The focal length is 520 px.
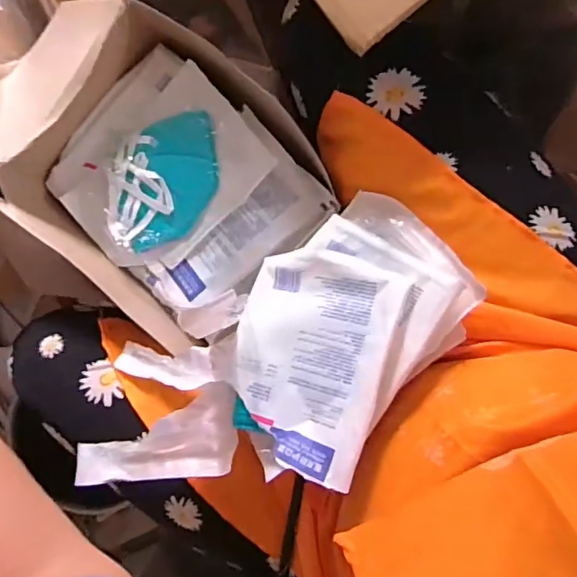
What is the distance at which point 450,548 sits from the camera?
0.879ft

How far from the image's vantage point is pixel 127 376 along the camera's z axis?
46.7 centimetres

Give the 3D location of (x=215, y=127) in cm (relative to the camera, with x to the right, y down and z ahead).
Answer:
(-6.7, -14.7, 47.8)

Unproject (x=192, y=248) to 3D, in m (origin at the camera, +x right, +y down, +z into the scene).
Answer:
(-0.092, -0.038, 0.495)

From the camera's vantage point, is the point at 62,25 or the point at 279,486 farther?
the point at 62,25

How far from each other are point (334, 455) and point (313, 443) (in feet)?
0.07

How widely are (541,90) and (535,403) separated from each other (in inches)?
10.44

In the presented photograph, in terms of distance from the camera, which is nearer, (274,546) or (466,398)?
(466,398)

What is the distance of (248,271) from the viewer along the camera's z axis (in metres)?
0.48

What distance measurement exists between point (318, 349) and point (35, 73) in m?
0.37

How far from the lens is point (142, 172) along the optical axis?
49.1 cm

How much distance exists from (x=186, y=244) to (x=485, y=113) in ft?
0.98

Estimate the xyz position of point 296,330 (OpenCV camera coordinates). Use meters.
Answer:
(0.006, 0.033, 0.393)

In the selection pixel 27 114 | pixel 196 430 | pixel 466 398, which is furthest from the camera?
pixel 27 114

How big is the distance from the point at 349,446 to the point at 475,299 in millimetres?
136

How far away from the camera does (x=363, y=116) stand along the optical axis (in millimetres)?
419

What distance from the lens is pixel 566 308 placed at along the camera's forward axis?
1.304 feet

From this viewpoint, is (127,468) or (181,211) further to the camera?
(181,211)

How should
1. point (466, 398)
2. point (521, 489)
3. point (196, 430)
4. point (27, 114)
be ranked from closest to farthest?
point (521, 489), point (466, 398), point (196, 430), point (27, 114)

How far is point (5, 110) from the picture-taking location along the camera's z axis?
478 mm

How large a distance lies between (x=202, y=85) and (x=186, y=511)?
1.253 ft

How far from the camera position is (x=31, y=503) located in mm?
272

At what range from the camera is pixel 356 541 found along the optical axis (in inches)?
12.08
